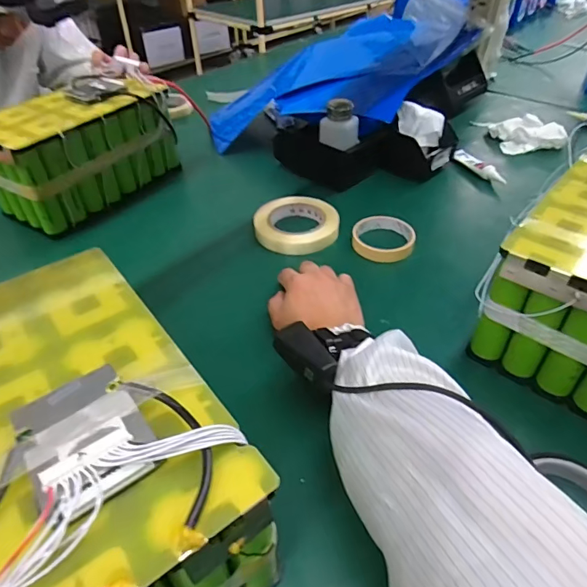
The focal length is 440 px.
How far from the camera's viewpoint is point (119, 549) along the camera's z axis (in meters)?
0.211

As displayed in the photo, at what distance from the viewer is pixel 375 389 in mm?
344

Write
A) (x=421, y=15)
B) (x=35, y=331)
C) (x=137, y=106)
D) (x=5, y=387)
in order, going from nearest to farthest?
(x=5, y=387), (x=35, y=331), (x=137, y=106), (x=421, y=15)

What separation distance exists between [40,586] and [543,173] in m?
0.850

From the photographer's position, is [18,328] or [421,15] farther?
[421,15]

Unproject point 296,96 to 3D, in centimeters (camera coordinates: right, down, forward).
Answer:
(0.5, -34.5, 77.6)

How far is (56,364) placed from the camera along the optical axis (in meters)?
0.297

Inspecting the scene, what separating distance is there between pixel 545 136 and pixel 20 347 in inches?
33.73

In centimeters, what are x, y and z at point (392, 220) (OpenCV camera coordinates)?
(14.4, -10.6, 64.0)

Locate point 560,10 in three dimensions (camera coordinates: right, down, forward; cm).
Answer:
(94.7, -100.6, 156.9)

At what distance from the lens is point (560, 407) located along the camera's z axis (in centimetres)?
42.6

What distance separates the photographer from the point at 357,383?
0.356m

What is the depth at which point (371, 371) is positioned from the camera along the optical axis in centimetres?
35.3

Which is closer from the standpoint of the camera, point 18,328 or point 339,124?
point 18,328

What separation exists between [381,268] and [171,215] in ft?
1.359

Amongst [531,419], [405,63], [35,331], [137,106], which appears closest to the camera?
[35,331]

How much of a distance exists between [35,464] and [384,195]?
64.3 cm

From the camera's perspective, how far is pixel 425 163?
2.398ft

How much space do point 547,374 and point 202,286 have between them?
41.9 centimetres

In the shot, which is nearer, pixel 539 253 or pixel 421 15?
pixel 539 253

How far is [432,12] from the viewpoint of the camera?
930 millimetres

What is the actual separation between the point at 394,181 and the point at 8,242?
73.8 cm

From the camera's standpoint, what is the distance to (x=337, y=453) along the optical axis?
33.5cm
